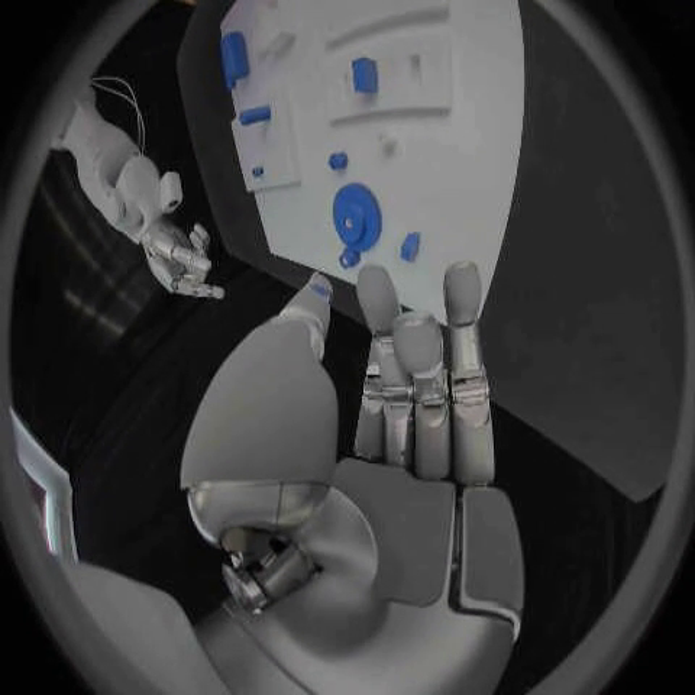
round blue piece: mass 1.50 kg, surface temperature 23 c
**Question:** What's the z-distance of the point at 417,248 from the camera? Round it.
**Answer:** approximately 17 cm

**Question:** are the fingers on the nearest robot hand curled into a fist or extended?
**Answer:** mostly extended

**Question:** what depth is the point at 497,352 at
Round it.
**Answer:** approximately 19 cm

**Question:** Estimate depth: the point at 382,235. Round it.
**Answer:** approximately 20 cm

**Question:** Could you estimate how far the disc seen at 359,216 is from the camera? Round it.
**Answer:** approximately 18 cm

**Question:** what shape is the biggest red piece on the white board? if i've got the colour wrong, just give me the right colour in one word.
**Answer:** blue

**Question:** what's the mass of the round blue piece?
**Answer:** the round blue piece has a mass of 1.50 kg.

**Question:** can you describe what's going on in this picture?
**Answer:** a grey robot hand with metal finger joints reaches toward a white board that has several blue parts on it. another, paler robot hand is off to the left against a dark background. the view is round, with dark edges like a fisheye lens.

